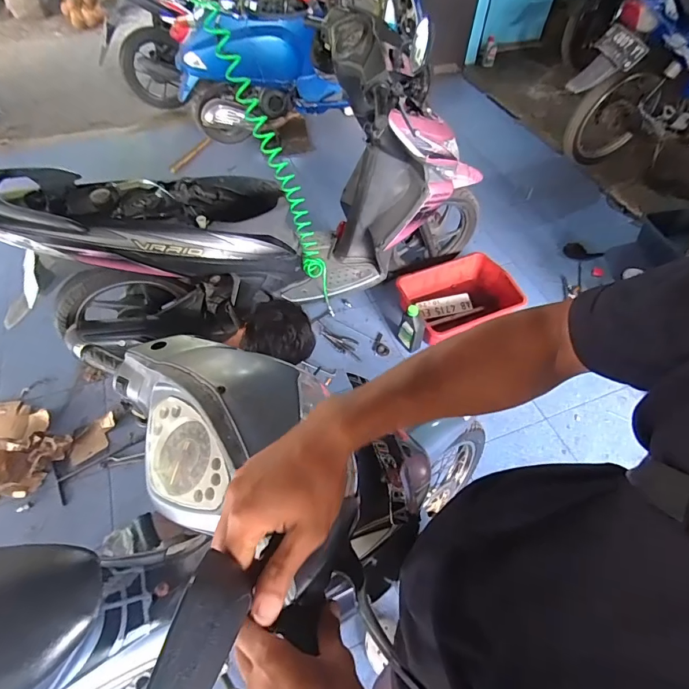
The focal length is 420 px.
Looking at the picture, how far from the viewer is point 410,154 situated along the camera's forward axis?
1346mm

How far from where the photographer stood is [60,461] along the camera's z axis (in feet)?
5.152

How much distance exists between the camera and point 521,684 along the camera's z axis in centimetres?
28.8

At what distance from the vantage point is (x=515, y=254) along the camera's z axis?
2254mm

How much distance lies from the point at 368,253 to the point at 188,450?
4.739ft

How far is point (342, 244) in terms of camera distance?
1846 millimetres

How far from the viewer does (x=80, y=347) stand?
0.679 metres

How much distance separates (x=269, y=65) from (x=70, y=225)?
6.200ft

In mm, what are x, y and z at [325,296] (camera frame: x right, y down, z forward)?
(-76, -197, 1696)

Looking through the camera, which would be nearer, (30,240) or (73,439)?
(30,240)

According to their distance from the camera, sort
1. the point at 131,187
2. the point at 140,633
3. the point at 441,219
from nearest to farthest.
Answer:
the point at 140,633, the point at 131,187, the point at 441,219

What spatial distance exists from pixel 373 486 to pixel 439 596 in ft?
1.085

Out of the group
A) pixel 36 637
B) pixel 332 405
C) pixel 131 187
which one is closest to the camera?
pixel 332 405

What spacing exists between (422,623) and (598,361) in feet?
1.073

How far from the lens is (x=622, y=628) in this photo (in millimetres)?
225

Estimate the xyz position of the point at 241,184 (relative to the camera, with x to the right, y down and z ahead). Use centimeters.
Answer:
(-37.2, -58.2, 151.2)

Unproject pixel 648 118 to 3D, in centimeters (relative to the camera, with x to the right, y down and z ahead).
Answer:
(158.5, -117.9, 217.0)

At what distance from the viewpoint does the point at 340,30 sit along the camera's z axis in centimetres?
122.7

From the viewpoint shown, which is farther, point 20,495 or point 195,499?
point 20,495

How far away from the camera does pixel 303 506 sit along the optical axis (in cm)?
30.3

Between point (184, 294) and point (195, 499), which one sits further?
point (184, 294)

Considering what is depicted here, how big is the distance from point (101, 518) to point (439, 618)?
145.0 cm

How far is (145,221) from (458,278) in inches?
56.35
